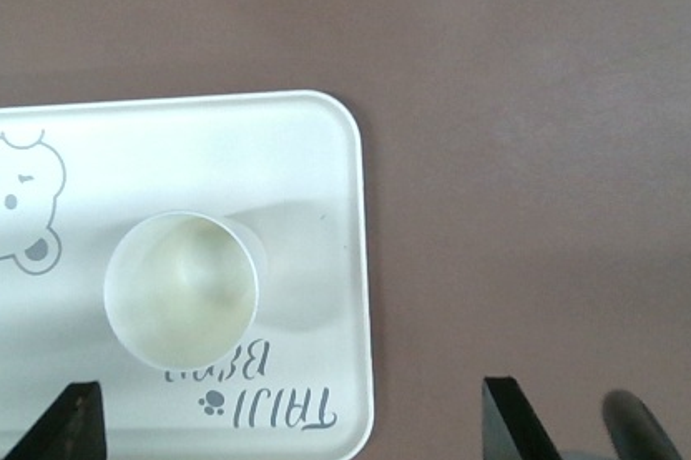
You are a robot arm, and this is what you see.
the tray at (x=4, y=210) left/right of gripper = left
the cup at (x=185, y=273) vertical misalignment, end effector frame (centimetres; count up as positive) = -3.8
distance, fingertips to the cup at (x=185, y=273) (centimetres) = 24.0
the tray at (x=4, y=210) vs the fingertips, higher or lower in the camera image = higher
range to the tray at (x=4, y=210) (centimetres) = 39.9
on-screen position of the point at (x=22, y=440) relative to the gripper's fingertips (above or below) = below
